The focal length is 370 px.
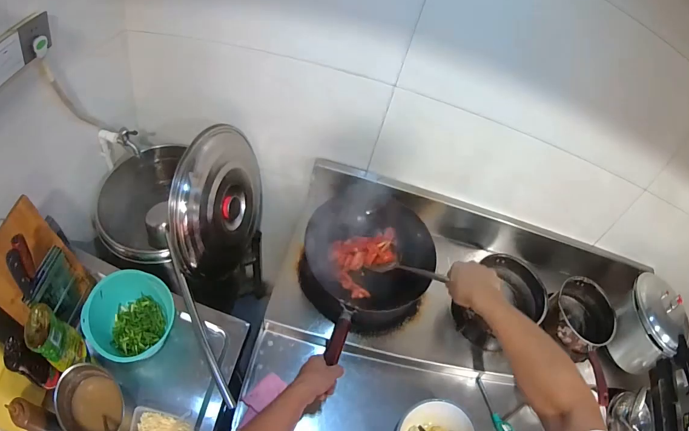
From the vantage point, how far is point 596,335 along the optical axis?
0.890 meters

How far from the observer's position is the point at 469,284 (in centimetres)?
58.3

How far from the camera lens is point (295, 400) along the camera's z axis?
525 mm

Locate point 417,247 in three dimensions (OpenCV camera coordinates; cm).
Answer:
(17.6, 7.7, 88.7)

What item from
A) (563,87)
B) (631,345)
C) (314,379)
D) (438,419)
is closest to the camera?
(314,379)

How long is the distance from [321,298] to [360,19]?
0.643 meters

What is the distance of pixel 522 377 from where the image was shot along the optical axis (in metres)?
0.412

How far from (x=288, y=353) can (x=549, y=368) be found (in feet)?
2.087

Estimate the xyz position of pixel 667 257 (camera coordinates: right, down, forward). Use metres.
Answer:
(1.173, 0.153, 0.969)

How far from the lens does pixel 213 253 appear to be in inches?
34.13

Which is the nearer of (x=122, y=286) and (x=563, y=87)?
(x=563, y=87)

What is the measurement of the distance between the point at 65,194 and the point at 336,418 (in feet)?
3.088

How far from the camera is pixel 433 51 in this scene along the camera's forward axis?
0.738 metres

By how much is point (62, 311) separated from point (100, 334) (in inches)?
4.12

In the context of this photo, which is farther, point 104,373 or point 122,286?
point 122,286

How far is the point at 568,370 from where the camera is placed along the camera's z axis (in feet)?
1.259

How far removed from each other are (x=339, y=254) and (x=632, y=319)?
0.971 metres

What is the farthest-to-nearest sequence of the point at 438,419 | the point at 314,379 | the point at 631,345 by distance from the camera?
the point at 631,345
the point at 438,419
the point at 314,379

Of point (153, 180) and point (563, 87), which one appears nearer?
point (563, 87)

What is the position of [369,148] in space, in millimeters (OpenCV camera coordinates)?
(66, -179, 985)

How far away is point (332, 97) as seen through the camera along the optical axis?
0.906 m

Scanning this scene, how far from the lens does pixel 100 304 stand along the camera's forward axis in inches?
27.78

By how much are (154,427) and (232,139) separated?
712 mm
